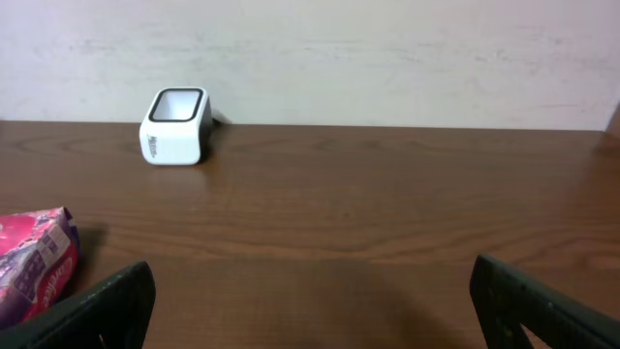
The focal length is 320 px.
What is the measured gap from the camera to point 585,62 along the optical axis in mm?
530

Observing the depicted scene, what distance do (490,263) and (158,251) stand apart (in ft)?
1.05

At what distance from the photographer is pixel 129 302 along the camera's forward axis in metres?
0.08

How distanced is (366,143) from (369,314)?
1.078 ft

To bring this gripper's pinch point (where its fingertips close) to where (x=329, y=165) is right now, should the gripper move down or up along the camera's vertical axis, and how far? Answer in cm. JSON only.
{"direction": "up", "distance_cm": 4.7}

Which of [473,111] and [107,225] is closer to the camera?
[107,225]

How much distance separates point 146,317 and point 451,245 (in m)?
0.32

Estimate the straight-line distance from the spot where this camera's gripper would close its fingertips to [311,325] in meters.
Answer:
0.18

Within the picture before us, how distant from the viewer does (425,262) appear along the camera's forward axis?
314 millimetres

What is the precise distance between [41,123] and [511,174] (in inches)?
33.33

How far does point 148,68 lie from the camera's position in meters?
0.57

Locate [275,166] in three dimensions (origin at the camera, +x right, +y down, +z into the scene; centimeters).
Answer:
(-4.8, -1.0, 47.9)

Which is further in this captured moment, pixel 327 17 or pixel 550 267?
pixel 327 17

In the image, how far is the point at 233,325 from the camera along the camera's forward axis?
25.6 centimetres

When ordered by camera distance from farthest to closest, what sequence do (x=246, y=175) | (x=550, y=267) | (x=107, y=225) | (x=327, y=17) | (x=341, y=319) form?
1. (x=327, y=17)
2. (x=246, y=175)
3. (x=107, y=225)
4. (x=550, y=267)
5. (x=341, y=319)

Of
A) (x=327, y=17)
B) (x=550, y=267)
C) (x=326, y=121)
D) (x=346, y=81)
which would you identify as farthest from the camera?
(x=326, y=121)

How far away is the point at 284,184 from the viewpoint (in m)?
0.43

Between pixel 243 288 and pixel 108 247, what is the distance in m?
0.16

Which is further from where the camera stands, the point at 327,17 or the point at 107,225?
the point at 327,17

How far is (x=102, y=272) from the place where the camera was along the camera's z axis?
0.30 metres

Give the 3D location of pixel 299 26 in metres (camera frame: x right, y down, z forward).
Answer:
(-0.012, -0.243, 0.521)

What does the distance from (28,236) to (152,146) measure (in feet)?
0.70

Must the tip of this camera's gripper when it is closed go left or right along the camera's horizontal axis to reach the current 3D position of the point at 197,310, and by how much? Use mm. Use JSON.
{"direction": "left", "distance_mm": 94}

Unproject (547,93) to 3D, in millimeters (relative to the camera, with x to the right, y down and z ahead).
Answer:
(433, -143, 559)

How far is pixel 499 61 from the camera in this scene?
1.755 feet

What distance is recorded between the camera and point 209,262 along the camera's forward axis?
314 millimetres

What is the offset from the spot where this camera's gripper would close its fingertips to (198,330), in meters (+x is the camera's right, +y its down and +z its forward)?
(-0.088, 0.092, 0.158)
